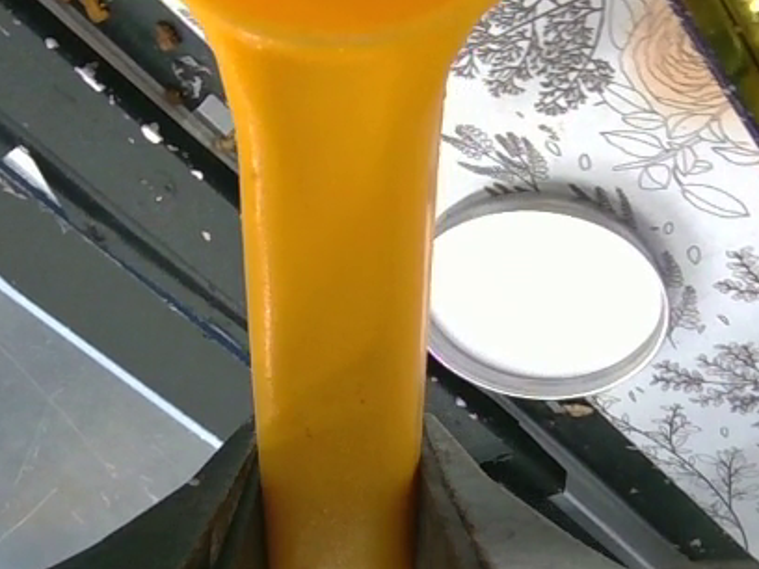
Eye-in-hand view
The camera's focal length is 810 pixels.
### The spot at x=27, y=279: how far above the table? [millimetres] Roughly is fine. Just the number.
0

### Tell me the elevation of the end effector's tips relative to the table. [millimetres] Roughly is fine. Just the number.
123

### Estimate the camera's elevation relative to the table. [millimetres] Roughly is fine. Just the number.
212

